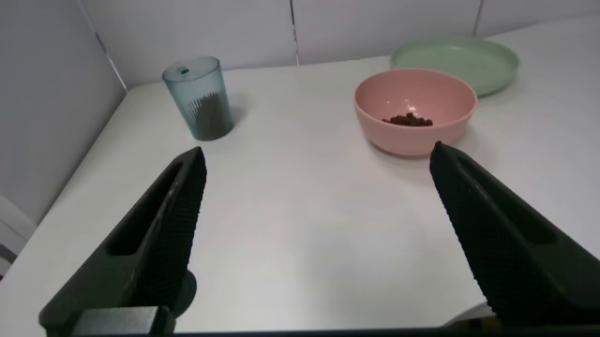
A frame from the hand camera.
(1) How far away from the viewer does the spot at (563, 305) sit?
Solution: 6.2cm
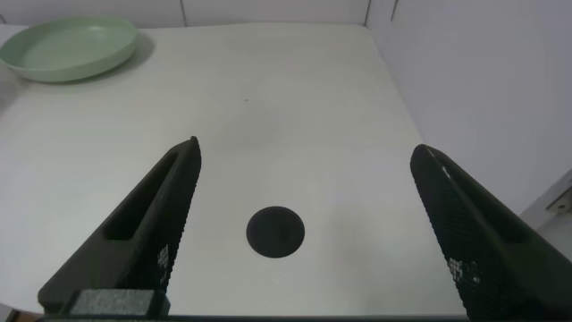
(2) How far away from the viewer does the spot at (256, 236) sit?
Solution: 29.0cm
